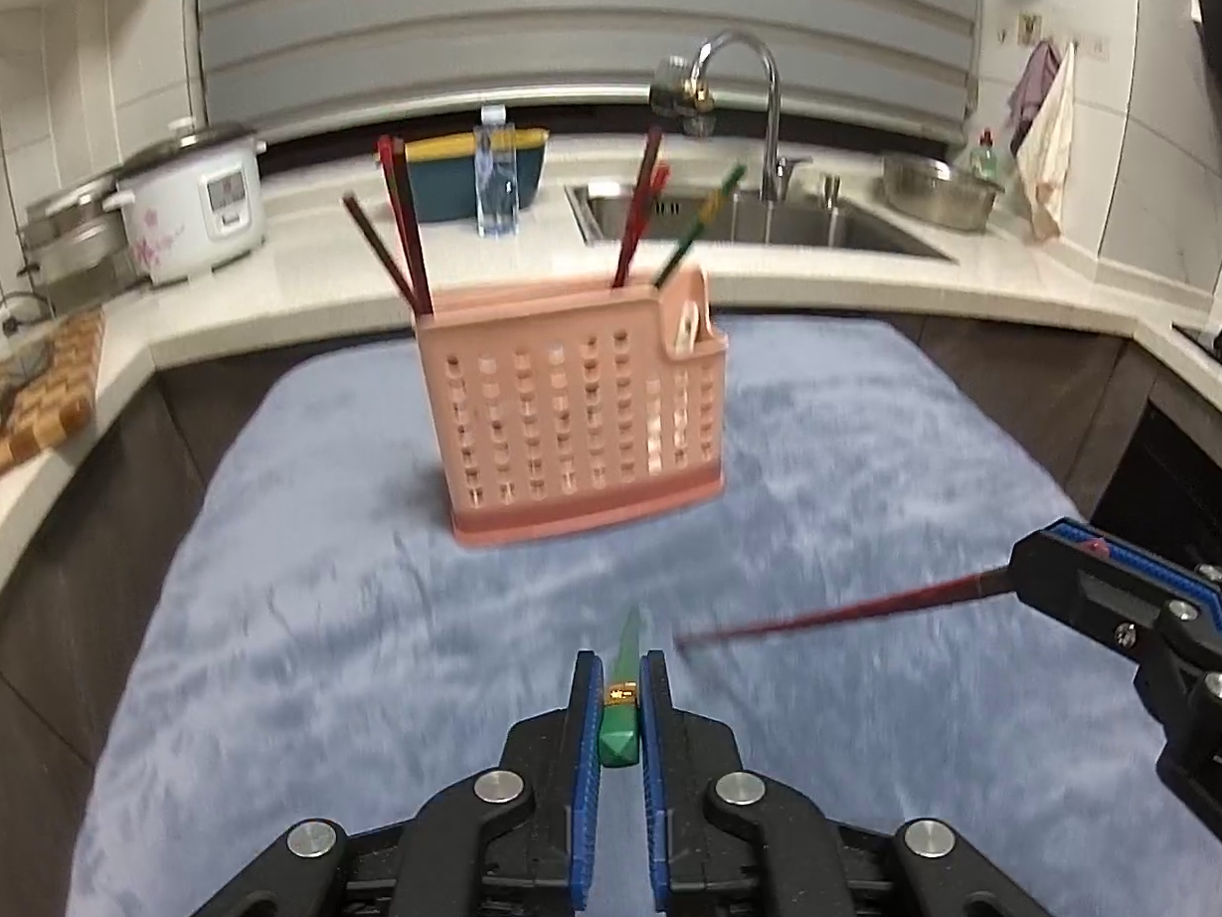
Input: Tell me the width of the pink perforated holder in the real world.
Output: 7.1 inches
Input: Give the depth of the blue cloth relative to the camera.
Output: 12.2 inches
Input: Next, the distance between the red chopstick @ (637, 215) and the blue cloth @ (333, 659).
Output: 12.6 inches
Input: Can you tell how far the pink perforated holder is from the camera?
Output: 13.8 inches
